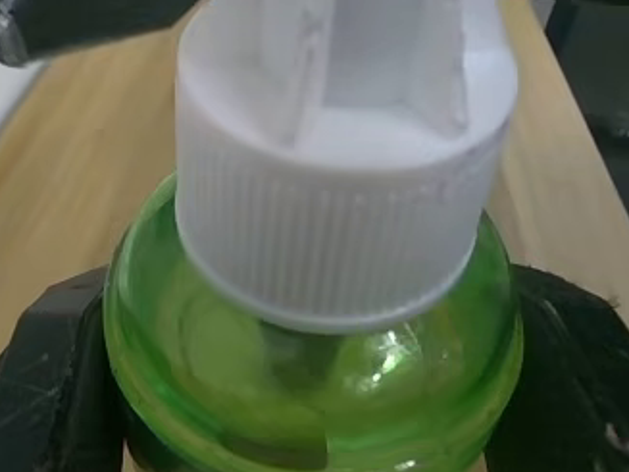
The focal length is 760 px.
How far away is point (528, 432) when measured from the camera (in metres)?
0.075

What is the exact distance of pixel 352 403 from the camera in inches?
2.56

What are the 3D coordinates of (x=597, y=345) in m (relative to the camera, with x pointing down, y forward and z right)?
(0.010, 0.073, 0.026)

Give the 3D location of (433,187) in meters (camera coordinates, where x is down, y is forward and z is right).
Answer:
(-0.004, 0.058, 0.009)

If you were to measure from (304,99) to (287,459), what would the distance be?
31 millimetres

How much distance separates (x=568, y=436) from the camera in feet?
0.225

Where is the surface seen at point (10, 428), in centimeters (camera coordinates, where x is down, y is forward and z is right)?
(1.6, 6.0, -2.5)

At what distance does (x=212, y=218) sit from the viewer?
0.061 meters

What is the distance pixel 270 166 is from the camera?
0.183 feet

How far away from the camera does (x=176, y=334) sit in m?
0.066

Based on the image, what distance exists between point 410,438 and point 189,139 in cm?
3.2

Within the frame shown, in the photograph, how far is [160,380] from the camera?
66mm

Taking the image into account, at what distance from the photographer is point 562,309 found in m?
0.078

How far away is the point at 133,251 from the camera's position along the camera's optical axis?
0.073 m

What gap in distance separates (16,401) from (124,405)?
0.037 ft
